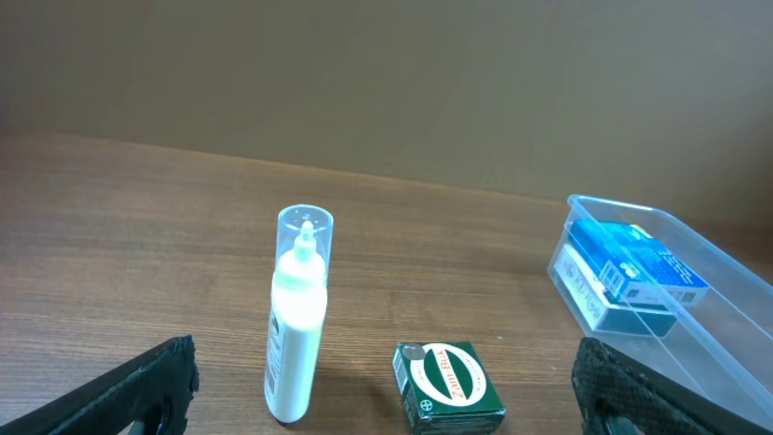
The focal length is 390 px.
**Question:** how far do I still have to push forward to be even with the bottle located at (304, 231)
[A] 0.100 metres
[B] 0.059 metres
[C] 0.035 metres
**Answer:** [A]

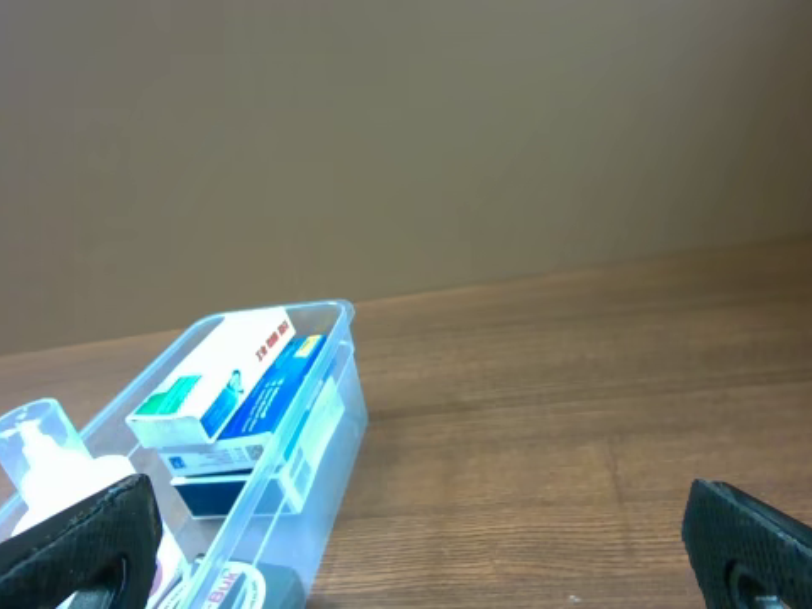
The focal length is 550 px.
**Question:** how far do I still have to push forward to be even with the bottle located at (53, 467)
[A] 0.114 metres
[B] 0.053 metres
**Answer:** [A]

